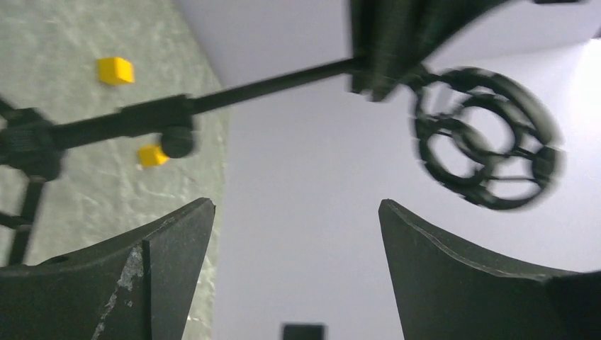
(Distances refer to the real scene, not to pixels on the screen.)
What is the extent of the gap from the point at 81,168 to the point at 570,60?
3.306ft

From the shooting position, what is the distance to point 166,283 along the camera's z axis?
0.104m

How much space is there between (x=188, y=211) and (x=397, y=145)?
632 millimetres

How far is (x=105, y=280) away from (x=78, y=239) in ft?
0.974

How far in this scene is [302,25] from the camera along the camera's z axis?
650 mm

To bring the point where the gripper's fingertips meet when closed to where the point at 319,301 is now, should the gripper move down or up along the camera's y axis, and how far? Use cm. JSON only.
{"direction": "down", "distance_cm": 22.6}

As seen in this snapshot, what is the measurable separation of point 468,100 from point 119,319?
8.05 inches

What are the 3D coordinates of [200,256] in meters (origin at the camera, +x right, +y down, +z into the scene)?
(-0.047, 0.039, 0.137)

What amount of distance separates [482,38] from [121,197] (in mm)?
786

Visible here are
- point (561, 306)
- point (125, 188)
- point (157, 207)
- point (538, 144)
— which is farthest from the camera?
point (157, 207)

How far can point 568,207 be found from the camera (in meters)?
0.589

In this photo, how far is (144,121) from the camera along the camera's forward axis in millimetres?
170

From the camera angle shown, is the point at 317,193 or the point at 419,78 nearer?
the point at 419,78

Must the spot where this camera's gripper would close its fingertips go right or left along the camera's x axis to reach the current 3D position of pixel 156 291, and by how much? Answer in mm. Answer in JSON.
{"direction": "left", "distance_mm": 42}

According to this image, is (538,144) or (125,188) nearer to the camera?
(538,144)

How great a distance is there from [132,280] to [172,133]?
106mm

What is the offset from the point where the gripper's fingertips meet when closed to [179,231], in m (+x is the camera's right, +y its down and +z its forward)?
(-0.041, 0.005, -0.035)

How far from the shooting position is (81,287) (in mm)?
65

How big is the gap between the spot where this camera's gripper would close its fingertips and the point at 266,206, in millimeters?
526

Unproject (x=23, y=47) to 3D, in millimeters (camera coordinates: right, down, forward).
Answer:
(-250, -108, 270)

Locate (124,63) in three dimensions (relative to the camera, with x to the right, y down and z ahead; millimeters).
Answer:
(-214, -124, 360)

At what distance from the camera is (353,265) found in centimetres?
58.7

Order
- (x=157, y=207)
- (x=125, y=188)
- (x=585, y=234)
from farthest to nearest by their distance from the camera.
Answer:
1. (x=585, y=234)
2. (x=157, y=207)
3. (x=125, y=188)

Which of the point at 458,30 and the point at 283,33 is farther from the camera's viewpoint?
the point at 283,33

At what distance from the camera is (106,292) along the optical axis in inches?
2.87

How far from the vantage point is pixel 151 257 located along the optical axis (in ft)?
0.305

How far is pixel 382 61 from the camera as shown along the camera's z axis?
190mm
